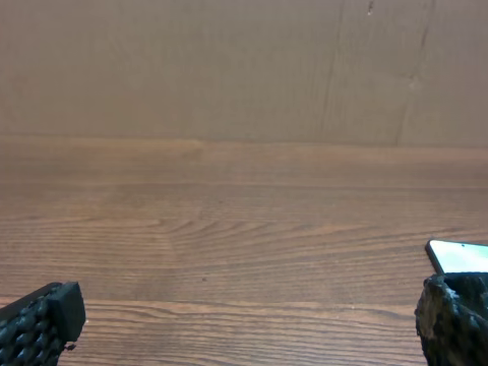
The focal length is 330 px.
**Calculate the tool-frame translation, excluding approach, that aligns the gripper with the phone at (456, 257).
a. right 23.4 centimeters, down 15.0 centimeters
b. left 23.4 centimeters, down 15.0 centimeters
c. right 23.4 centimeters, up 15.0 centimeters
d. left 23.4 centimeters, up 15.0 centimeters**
a

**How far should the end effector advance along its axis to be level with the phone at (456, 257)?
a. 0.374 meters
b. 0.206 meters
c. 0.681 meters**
b

